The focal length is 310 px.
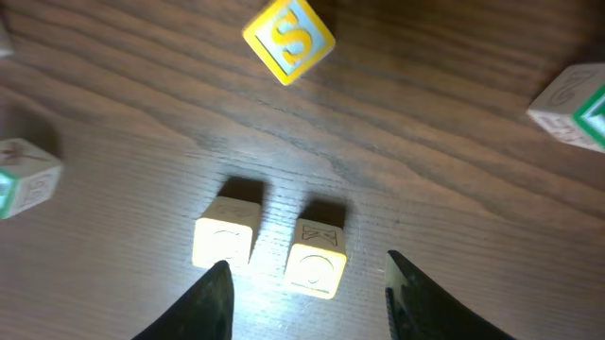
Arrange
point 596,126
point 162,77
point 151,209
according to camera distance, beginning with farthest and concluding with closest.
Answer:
point 151,209 → point 162,77 → point 596,126

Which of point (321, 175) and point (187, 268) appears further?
point (187, 268)

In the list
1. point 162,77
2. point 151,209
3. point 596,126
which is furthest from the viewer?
point 151,209

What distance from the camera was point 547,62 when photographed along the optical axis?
0.515 feet

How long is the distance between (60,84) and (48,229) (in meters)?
0.099

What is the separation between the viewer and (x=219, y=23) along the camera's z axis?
0.160m

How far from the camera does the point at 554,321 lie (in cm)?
20.2

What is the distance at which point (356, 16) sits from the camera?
15.6 cm

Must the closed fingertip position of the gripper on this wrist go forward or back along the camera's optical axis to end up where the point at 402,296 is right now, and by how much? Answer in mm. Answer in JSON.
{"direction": "back", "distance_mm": 19}

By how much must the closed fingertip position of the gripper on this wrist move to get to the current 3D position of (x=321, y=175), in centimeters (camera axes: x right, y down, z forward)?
(1.3, -3.1, 8.7)

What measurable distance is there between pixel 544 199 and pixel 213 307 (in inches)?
7.69

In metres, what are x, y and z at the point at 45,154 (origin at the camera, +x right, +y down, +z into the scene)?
(-0.154, -0.009, 0.185)

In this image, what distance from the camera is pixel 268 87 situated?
0.169m

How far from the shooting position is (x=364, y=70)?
163 mm

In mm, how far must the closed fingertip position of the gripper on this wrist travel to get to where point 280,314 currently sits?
136

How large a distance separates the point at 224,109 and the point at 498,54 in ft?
0.487

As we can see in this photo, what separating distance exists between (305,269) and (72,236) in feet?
0.526

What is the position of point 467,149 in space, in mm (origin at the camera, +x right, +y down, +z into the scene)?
(95, -11, 172)

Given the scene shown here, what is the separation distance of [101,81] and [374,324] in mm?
230

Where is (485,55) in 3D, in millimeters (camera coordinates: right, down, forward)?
(96, -59, 158)

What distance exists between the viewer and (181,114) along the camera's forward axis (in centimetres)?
17.6

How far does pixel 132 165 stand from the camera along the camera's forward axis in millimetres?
186

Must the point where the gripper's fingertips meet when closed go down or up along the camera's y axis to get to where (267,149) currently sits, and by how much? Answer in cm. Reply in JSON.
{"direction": "up", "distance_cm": 4.6}

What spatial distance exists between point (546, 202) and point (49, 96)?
0.297 meters

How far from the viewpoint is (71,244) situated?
0.205 metres

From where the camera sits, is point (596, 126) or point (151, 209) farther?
point (151, 209)

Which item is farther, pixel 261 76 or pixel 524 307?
pixel 524 307
